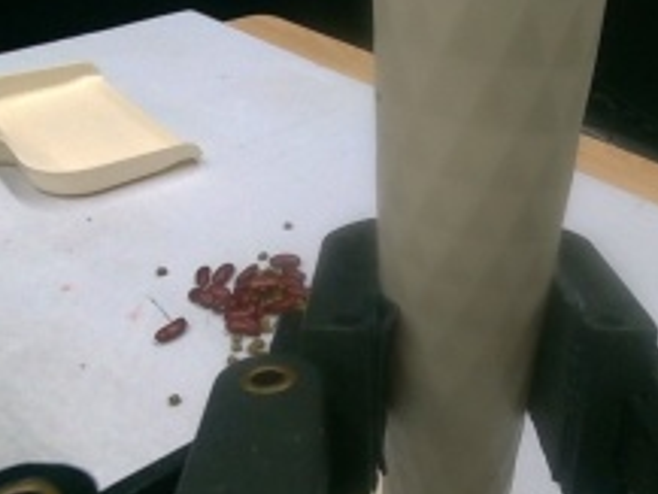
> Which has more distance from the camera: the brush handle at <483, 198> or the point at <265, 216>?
The point at <265, 216>.
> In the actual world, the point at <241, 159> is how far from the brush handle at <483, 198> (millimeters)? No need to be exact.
406 millimetres.
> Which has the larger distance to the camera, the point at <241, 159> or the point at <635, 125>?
The point at <635, 125>.
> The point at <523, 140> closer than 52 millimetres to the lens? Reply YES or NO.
NO.
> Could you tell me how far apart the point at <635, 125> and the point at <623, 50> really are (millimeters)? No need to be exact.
222 millimetres.
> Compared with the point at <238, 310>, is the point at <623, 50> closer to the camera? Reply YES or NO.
NO.
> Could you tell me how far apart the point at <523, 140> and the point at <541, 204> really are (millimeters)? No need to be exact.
9 millimetres.
